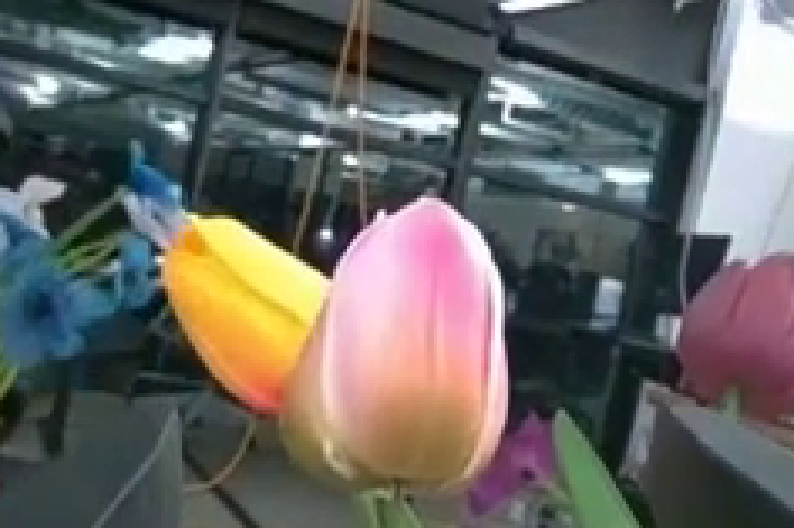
Taking min over x of the image's centre point and the orange-yellow tulip at pixel x=247, y=290, which would be picked, the centre or the object?
The object
If someone who confuses left with right were asked to point at the object on the left here, which would they point at, the pink tulip at pixel x=395, y=405 or the orange-yellow tulip at pixel x=247, y=290?
The pink tulip
